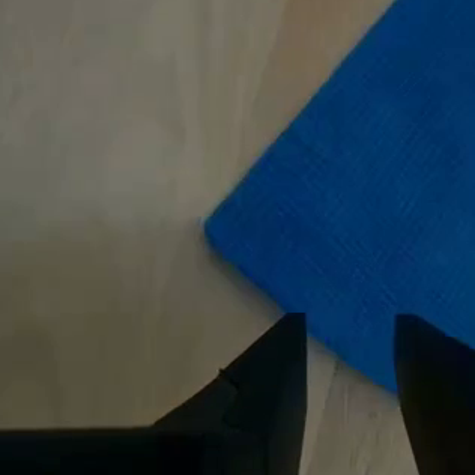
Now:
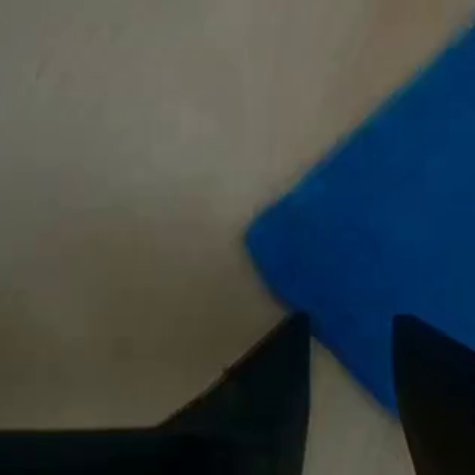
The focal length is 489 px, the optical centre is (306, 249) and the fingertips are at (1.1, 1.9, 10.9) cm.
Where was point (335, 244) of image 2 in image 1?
[283, 229]
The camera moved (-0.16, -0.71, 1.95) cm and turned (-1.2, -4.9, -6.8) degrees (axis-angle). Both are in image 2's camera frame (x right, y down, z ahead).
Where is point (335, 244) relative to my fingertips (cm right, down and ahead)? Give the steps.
In image 1: (283, 229)
Lens distortion: small
Without the rotation = (283, 229) rotated by (1.2, 4.9, 6.8) degrees = (328, 219)
Disparity in y = 219 − 244 = -25 px
Pixels from centre = 219 − 249 = -30 px
Depth = (focal length × move down − pixels from centre × move ahead) / disparity = (489 × (-0.71) − (-30) × 1.95) / (-25) = (-347.19 − (-58.5)) / (-25) = -288.69 / (-25) = 11.5 cm
Right of the camera = (x − centre x) × depth / focal length = (335 − 306) × 11.5 / 489 = 0.7 cm
Down from the camera = (y − centre y) × depth / focal length = (244 − 249) × 11.5 / 489 = -0.1 cm
From the fingertips = (right, down, depth) − fingertips = (0.7, -0.1, 11.5) − (1.1, 1.9, 10.9) = (-0.4, -2.0, 0.6) cm
Is that point where the fingertips would close? maybe
